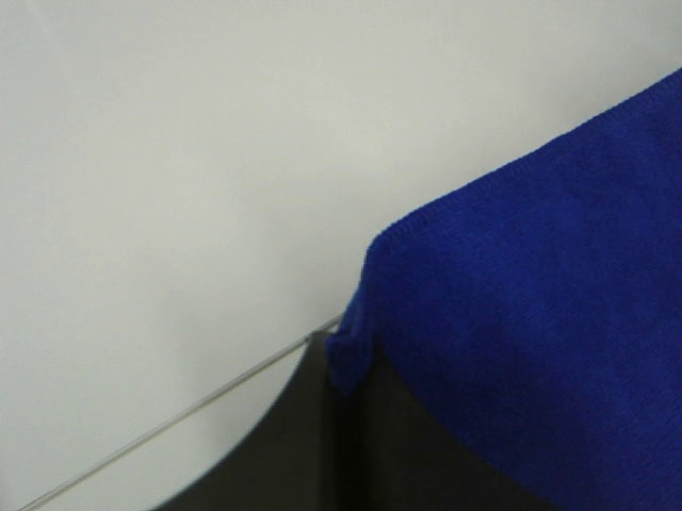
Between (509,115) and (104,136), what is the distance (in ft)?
0.92

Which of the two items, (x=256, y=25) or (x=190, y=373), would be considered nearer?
(x=190, y=373)

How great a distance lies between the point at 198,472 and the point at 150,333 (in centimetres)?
8.1

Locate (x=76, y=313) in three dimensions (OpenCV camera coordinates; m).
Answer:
(-0.154, 0.048, 0.310)

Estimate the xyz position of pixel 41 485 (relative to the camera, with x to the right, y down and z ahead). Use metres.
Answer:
(-0.150, 0.128, 0.267)

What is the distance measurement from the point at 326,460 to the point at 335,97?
0.33 metres

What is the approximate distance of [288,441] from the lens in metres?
0.07

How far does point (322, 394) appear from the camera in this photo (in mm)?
89

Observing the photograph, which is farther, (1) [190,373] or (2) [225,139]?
(2) [225,139]

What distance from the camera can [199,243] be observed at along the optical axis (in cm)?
32.4

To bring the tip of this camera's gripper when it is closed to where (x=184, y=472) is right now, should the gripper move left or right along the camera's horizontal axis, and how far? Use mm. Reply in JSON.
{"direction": "left", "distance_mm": 76}

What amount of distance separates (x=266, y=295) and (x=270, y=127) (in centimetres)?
12.7

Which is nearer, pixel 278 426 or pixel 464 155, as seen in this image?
pixel 278 426

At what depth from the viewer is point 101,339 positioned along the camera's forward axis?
30.0 centimetres

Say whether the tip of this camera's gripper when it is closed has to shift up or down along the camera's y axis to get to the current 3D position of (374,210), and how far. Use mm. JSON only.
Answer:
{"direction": "up", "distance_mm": 45}

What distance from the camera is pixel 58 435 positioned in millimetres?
279

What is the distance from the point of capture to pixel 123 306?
0.31 meters

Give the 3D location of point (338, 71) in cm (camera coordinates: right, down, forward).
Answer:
(0.0, -11.7, 38.6)

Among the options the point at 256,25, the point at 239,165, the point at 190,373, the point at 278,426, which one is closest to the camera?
the point at 278,426

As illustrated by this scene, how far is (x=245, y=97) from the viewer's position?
384mm

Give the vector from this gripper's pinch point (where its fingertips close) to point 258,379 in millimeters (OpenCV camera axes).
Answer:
(-43, 47, 159)

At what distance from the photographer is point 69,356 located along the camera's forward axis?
0.30m

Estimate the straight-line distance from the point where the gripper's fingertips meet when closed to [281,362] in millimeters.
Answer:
169

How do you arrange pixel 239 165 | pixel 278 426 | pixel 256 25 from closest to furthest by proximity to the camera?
pixel 278 426 < pixel 239 165 < pixel 256 25

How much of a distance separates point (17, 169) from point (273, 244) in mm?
202

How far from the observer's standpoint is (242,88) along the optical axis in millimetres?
389

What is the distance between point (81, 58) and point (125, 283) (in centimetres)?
22.1
